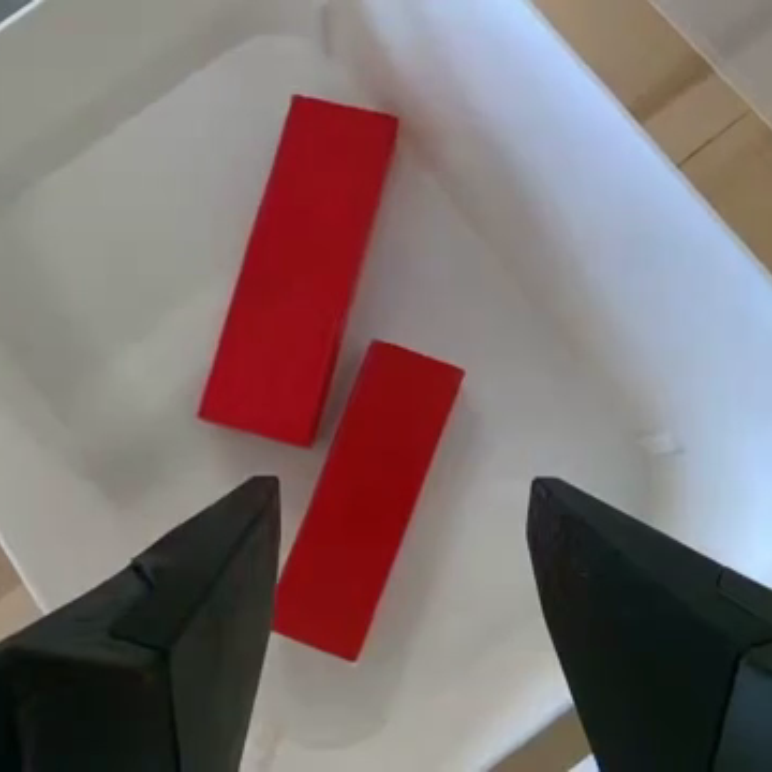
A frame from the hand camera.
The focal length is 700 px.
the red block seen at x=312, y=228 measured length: 90 mm
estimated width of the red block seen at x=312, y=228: 30 mm
